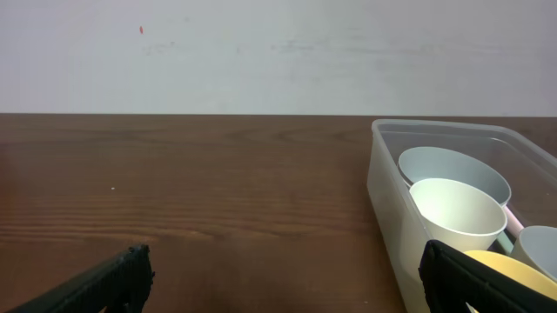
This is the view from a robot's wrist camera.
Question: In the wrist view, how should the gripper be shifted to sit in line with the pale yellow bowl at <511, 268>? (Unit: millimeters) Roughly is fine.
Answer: Right 161 mm, then down 83 mm.

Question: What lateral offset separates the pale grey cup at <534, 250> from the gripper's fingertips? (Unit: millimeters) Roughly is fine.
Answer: Right 193 mm.

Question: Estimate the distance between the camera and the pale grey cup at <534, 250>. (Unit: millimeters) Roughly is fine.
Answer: About 212 mm.

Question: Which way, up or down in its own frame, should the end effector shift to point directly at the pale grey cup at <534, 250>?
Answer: Down.

